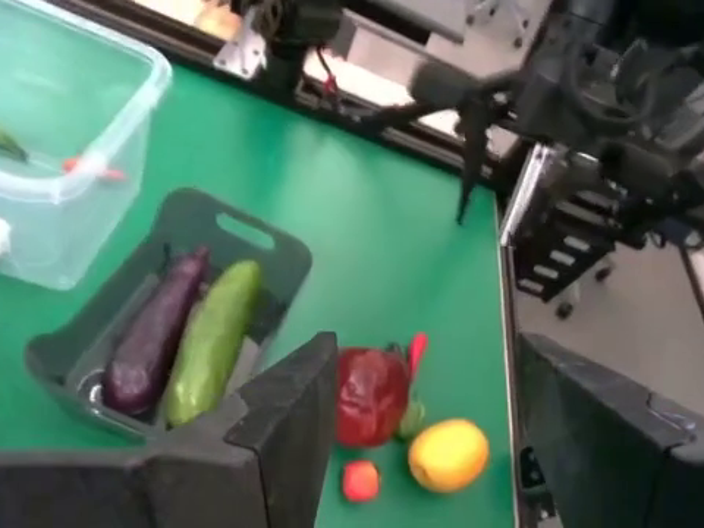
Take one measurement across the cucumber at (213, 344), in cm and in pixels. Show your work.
Physical size ~ 4.4 cm
Edge pixels: (185, 333), (237, 353)
Apparent size = sqrt((237 - 185)**2 + (353 - 333)**2) = 56 px
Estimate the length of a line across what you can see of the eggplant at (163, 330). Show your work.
Physical size ~ 3.8 cm
Edge pixels: (134, 319), (181, 337)
Apparent size = sqrt((181 - 134)**2 + (337 - 319)**2) = 50 px
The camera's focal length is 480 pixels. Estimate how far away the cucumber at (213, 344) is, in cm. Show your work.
Distance from the camera = focal length * physical size / apparent size = 480 * 4.4 / 56 = 37.7 cm
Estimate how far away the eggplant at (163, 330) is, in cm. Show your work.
Distance from the camera = focal length * physical size / apparent size = 480 * 3.8 / 50 = 36.5 cm
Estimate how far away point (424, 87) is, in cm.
31.4
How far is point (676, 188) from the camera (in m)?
0.728
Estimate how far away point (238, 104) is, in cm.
63.0
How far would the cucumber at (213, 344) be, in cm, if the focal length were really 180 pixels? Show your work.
Distance from the camera = focal length * physical size / apparent size = 180 * 4.4 / 56 = 14.1 cm
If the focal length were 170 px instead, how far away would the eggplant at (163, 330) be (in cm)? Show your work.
Distance from the camera = focal length * physical size / apparent size = 170 * 3.8 / 50 = 12.9 cm
